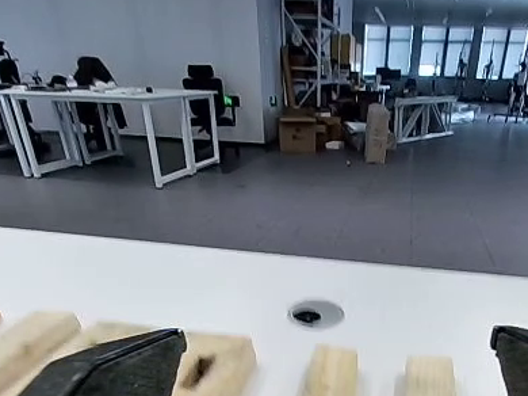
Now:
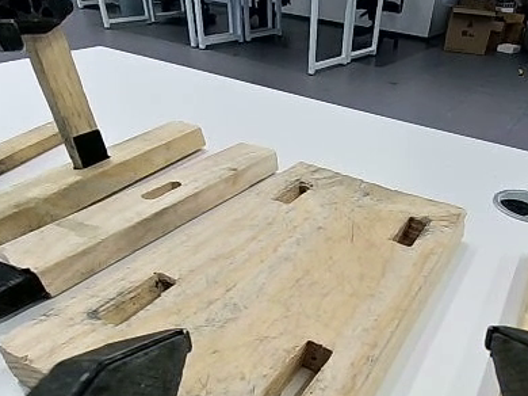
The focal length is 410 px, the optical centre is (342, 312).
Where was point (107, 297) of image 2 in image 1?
out of view
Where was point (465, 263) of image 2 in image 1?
[257, 387]
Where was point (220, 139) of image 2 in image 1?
[19, 305]
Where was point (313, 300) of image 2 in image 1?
out of view
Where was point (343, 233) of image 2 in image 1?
hidden
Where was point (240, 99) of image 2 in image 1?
[46, 258]
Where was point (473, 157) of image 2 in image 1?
[272, 278]
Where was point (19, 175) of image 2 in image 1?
out of view
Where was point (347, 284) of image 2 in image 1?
out of view
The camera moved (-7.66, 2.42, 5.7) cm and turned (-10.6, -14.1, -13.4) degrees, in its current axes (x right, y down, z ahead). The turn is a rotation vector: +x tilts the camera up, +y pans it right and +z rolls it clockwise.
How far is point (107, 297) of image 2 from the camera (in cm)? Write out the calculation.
Same point in image 1: out of view, so can't triangulate
Estimated depth ≈ 19.5 cm
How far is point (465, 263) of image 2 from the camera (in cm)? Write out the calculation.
Same point in image 1: (257, 387)
Lens distortion: small
Without the rotation = (257, 387) rotated by (10.6, 14.1, 13.4) degrees = (353, 301)
Shift in x = 353 - 465 = -112 px
Pixels from centre = 353 - 342 = 11 px
Depth = (focal length * move right - pixels from centre * move ahead) / shift = (410 * (-7.66) - 11 * 5.7) / (-112) = (-3140.6 - 62.7) / (-112) = -3203.3 / (-112) = 28.6 cm
